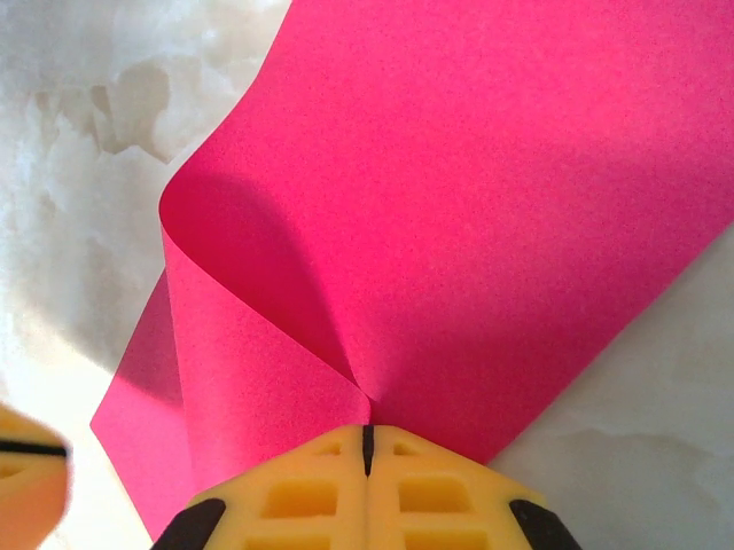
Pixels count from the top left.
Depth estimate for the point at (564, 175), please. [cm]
~7.4 cm.
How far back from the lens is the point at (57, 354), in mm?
~164 mm.
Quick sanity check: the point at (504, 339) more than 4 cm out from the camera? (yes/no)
Yes.
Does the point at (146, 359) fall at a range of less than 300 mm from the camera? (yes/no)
Yes.
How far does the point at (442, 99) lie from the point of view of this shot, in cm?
~8.3 cm.
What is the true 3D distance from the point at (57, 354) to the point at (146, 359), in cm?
~5.5 cm.
